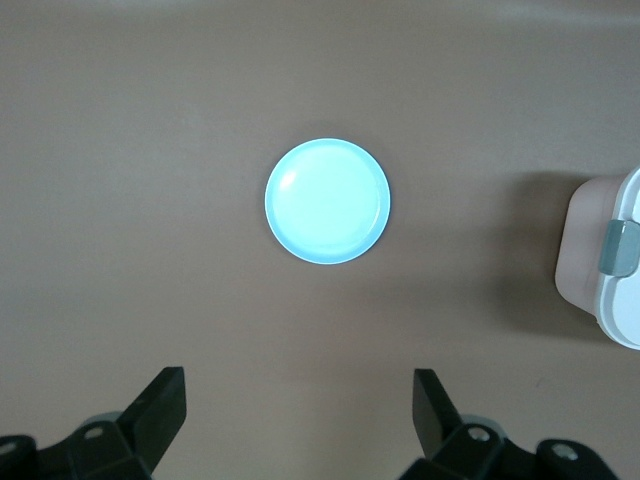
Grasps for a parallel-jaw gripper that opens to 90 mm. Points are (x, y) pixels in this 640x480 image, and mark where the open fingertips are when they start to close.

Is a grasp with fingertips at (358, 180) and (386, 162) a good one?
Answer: Yes

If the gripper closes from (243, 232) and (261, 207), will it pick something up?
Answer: No

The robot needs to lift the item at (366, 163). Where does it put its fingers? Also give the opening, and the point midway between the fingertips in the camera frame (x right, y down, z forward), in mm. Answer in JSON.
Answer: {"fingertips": [[356, 174], [376, 154]], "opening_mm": 42, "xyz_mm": [65, -120, 581]}

